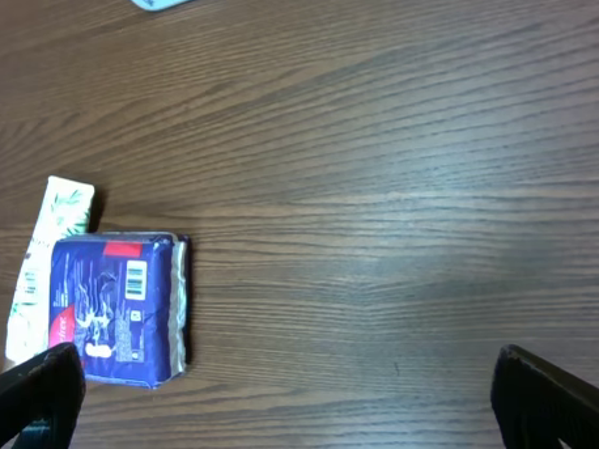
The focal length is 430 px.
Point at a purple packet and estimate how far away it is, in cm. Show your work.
Pixel: (119, 271)
Edges: (115, 383), (121, 234)
Size in pixels = sqrt((121 - 115)^2 + (383 - 234)^2) = 149 px
Actual size ≈ 13.1 cm
Depth = focal length * actual size / size in pixels = 430 * 13.1 / 149 = 37.8 cm
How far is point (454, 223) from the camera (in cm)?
33.6
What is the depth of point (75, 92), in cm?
47.4
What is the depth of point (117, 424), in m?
0.433
